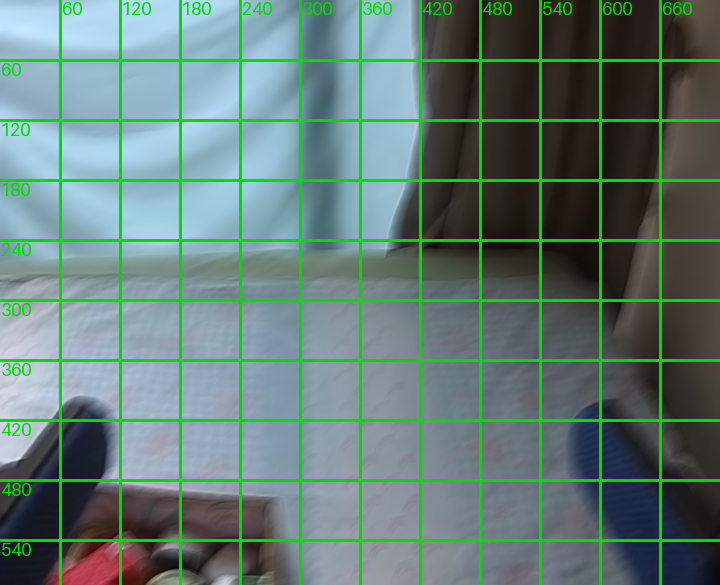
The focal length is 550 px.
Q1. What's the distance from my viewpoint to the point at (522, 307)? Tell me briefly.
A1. Maybe 906 millimetres.

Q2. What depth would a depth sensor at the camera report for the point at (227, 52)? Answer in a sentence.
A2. It's roughly 986 millimetres from the lens.

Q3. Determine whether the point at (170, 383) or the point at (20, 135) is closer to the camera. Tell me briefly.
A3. The point at (170, 383).

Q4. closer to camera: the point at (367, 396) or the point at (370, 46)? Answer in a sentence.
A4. The point at (367, 396) is closest.

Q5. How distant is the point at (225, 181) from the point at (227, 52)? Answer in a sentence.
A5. My estimate is 291 millimetres.

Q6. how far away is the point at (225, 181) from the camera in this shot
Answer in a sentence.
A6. I'd estimate 1159 millimetres.

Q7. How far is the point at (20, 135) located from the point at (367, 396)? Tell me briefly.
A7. Around 971 millimetres, point to point.

